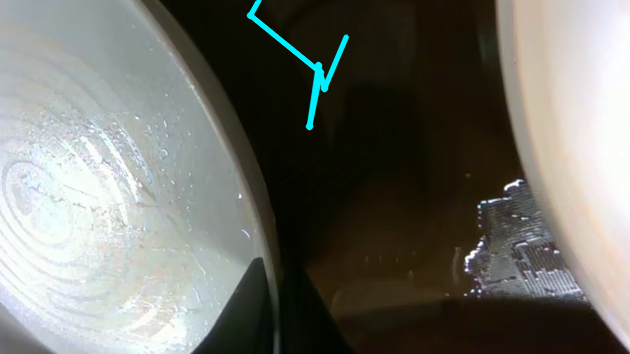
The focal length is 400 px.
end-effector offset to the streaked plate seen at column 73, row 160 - 0.059 m left / 0.016 m up / 0.029 m forward.
